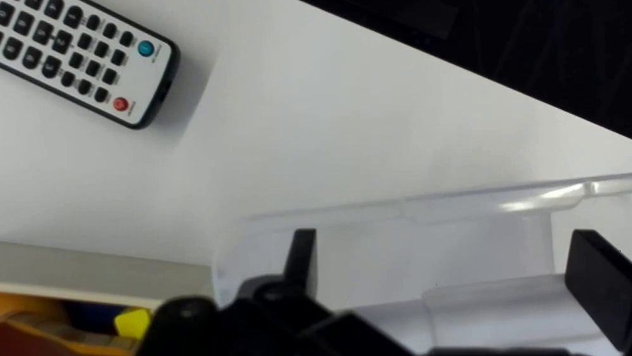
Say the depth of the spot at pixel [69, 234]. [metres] 0.272 m
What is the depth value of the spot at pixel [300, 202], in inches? 10.6 in
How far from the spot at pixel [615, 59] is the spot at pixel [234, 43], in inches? 39.6 in
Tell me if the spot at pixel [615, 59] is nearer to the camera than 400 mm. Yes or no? no
